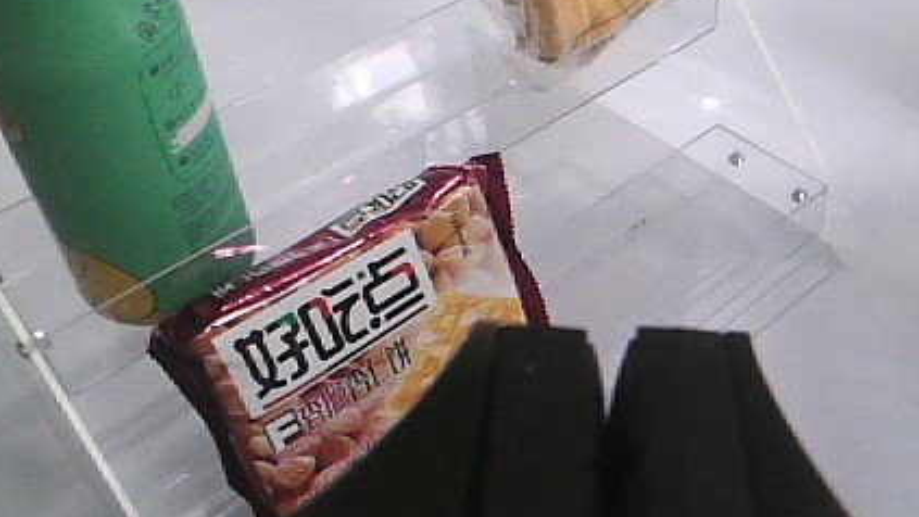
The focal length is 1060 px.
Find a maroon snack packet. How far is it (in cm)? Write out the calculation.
Location: (303, 357)
Endpoints: (209, 428), (513, 242)
Span in the image = sqrt((513 - 209)^2 + (428 - 242)^2) = 356 px
Physical span ≈ 13.2 cm
Depth = focal length * physical span / span in the image = 1060 * 13.2 / 356 = 39.3 cm
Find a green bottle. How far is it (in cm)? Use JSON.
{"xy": [81, 48], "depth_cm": 32.4}
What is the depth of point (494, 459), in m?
0.089
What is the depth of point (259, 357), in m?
0.367
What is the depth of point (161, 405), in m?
0.490
